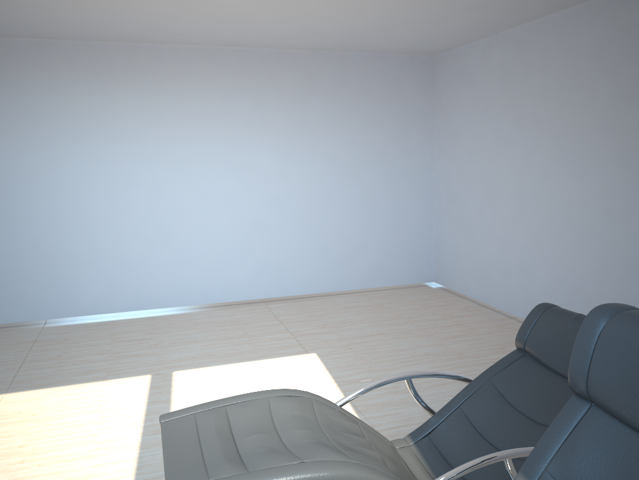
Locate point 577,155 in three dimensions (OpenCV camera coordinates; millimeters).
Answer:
(2239, -734, 4801)

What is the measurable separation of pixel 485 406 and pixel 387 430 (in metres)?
1.07

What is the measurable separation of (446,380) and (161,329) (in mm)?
2965

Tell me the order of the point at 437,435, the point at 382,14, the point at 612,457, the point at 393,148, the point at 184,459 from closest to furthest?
1. the point at 612,457
2. the point at 184,459
3. the point at 437,435
4. the point at 382,14
5. the point at 393,148

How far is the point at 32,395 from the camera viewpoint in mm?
4102

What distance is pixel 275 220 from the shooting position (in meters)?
6.57

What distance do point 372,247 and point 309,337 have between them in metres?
2.04

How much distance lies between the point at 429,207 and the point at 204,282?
2996 millimetres

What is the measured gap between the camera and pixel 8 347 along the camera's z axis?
5.20 meters

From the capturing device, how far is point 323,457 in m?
1.87

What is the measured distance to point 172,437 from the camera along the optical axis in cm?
207

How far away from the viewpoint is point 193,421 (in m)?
2.18

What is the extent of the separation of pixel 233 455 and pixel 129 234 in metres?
4.59

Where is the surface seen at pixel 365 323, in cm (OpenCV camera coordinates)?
(48, 86, 572)

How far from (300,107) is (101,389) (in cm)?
380

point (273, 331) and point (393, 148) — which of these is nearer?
point (273, 331)

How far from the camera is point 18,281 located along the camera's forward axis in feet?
19.1

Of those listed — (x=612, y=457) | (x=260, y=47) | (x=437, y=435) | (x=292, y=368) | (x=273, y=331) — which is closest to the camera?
(x=612, y=457)

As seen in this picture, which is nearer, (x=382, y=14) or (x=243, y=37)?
(x=382, y=14)

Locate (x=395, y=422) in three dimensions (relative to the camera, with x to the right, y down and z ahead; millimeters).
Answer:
(496, 1180, 3590)

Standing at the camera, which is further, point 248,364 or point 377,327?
point 377,327

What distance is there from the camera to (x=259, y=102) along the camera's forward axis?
633 centimetres

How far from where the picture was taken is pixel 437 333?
5357 mm
